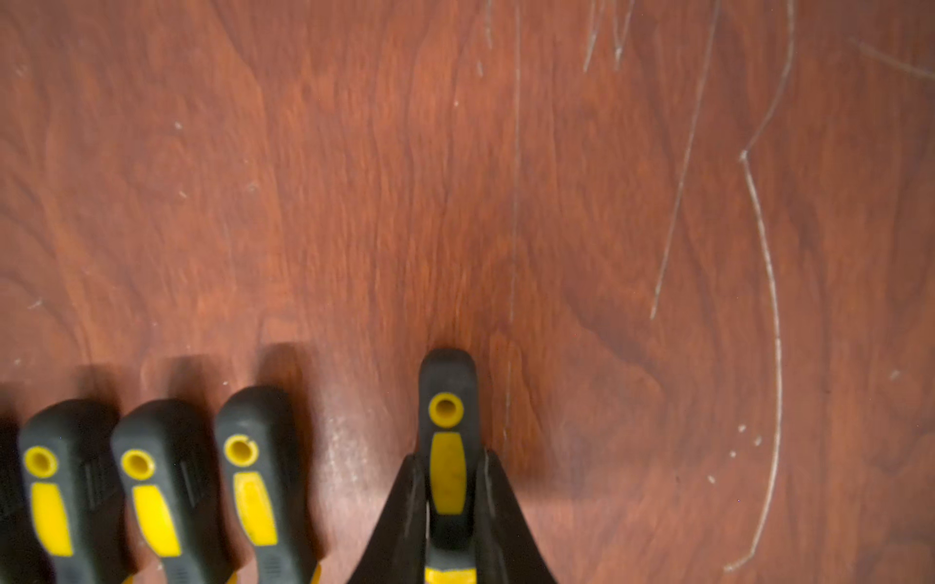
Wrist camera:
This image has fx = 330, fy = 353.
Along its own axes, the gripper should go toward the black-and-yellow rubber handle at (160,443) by 74 millimetres left and 19 millimetres up.
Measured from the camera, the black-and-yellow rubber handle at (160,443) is 81 millimetres away.
